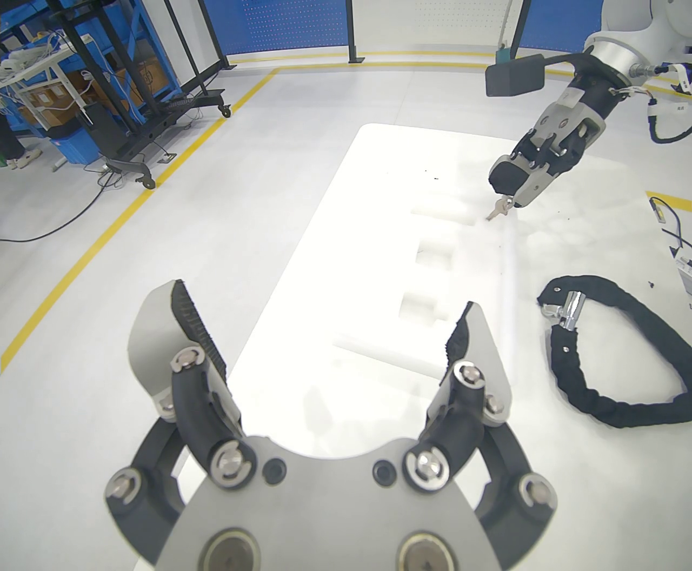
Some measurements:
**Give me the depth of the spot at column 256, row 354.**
32.6 cm from the camera.

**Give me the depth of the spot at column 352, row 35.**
233.2 cm from the camera.

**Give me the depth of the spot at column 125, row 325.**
109.3 cm from the camera.

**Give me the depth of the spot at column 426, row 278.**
33.7 cm from the camera.

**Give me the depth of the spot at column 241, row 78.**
264.1 cm from the camera.

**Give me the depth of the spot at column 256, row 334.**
34.2 cm from the camera.

